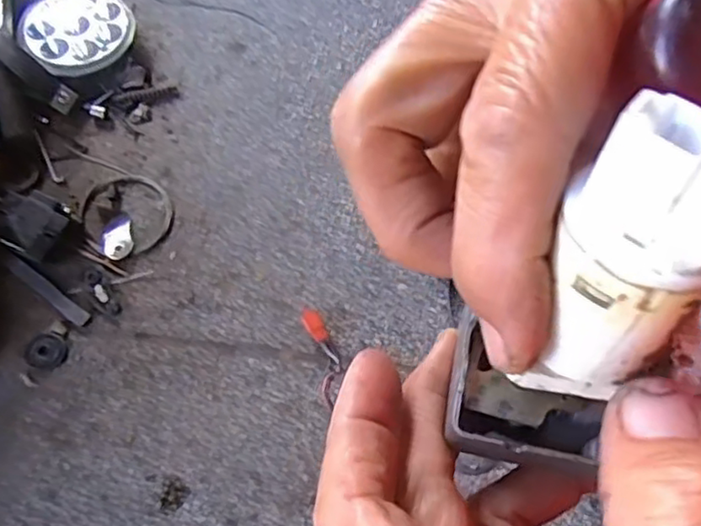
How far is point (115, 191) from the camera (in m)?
0.709
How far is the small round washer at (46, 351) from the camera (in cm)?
65.7
